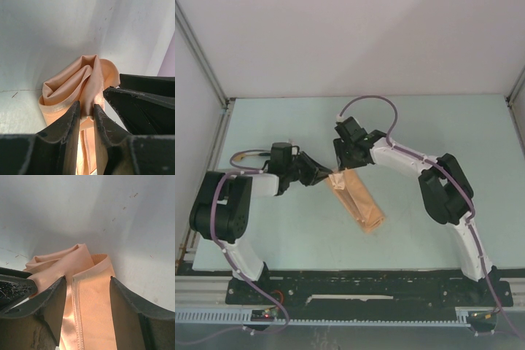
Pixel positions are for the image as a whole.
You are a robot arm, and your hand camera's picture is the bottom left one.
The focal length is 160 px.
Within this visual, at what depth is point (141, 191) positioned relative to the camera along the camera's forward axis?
15.3 cm

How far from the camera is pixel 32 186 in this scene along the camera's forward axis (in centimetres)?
17.3

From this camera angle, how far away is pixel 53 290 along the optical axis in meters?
0.108

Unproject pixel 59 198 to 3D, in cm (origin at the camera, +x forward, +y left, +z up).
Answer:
(17.1, 3.0, 7.0)

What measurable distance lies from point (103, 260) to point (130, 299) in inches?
2.82

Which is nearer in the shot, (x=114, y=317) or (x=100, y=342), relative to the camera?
(x=114, y=317)

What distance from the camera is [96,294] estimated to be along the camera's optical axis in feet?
0.559

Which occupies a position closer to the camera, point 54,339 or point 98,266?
point 54,339

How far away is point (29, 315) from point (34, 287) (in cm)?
9.5

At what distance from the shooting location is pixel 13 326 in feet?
0.149

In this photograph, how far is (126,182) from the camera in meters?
0.154

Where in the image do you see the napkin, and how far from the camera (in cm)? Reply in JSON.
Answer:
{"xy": [93, 302], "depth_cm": 17.4}

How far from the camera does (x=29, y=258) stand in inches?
7.83

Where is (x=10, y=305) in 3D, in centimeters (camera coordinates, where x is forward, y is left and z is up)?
(14.1, 6.9, -3.9)

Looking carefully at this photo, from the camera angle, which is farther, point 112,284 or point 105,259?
point 105,259

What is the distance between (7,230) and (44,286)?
0.093 metres

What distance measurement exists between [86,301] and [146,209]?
0.115 meters

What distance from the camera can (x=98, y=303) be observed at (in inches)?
6.93
